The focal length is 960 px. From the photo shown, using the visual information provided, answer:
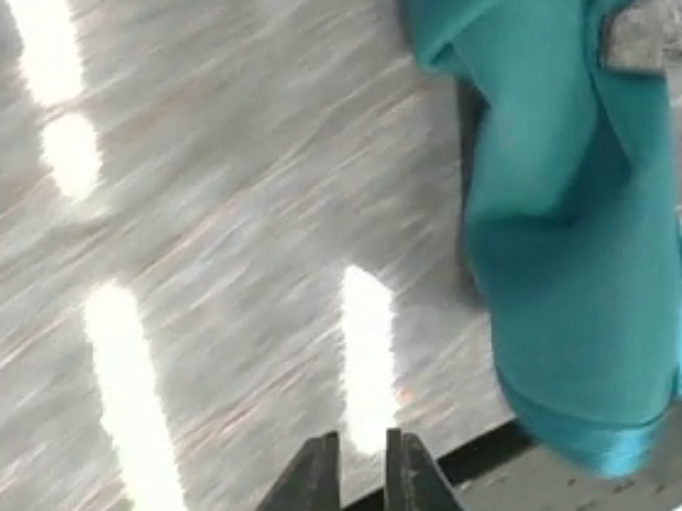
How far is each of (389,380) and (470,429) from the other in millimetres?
56

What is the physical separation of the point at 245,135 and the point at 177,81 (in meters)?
0.022

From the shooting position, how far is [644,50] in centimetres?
21.1

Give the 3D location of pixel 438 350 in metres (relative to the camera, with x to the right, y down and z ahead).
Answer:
(0.030, 0.030, 0.296)

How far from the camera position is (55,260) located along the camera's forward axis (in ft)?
0.666

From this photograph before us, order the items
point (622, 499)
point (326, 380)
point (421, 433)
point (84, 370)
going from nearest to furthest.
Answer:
1. point (84, 370)
2. point (326, 380)
3. point (421, 433)
4. point (622, 499)

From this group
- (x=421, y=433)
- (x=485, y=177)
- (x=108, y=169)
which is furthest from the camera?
(x=421, y=433)

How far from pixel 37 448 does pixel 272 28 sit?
11.2cm

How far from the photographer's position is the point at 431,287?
278mm

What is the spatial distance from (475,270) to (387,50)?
7.2 centimetres

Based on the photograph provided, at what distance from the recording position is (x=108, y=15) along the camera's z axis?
18.3cm

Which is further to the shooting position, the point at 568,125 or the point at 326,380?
the point at 326,380

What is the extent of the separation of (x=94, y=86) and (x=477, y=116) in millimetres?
104

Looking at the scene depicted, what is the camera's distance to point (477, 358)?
0.310 metres

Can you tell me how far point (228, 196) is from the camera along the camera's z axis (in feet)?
0.722

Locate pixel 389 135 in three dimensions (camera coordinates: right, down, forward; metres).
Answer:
(0.012, -0.029, 0.238)

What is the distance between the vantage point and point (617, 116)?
0.218 metres

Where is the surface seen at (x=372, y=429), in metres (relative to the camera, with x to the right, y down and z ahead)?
(0.010, 0.055, 0.298)

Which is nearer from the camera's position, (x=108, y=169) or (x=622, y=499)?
(x=108, y=169)

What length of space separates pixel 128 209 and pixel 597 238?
0.108 metres

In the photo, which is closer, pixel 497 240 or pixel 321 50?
pixel 321 50

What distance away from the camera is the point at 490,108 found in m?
0.227

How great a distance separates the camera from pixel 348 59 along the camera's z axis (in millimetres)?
219
